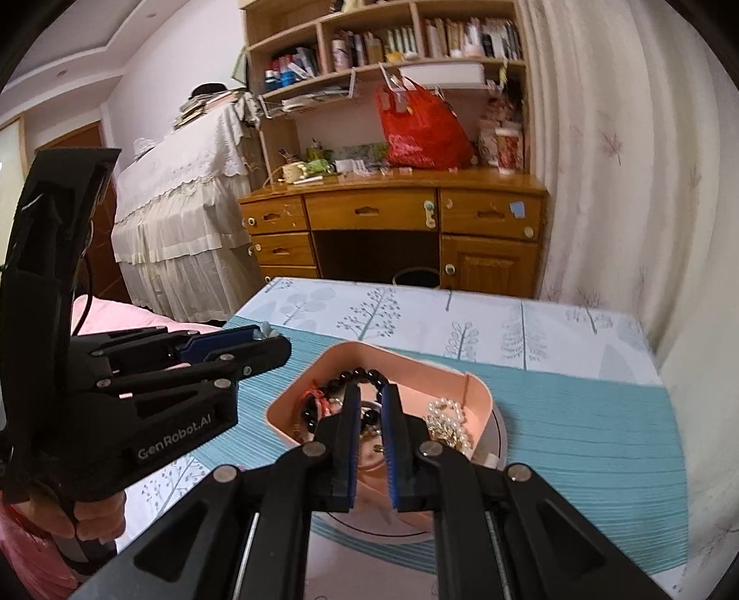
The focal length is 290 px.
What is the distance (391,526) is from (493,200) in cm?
86.9

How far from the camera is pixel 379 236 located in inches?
55.81

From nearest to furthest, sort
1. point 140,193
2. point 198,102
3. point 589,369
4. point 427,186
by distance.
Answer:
point 589,369, point 427,186, point 198,102, point 140,193

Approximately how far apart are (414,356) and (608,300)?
0.469m

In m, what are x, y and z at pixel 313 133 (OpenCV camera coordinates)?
(-0.298, -0.906, 1.359)

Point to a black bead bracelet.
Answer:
(365, 374)

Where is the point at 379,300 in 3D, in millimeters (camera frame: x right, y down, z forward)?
(15, 1, 442)

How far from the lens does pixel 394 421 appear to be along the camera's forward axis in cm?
8.9

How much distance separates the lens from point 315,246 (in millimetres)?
1139

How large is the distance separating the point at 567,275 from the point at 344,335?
521mm

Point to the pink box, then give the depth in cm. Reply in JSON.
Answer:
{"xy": [398, 358], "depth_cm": 27.9}

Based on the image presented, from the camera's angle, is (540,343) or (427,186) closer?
(540,343)

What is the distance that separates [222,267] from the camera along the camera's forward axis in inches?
48.32

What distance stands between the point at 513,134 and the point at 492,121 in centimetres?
24.9

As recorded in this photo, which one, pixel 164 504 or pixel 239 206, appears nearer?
pixel 164 504

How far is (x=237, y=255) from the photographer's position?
1.272m

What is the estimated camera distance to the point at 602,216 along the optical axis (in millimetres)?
419

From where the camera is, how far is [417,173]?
960mm

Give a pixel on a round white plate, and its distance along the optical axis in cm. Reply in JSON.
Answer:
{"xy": [497, 431], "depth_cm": 23.4}

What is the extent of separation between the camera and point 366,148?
133.9 cm
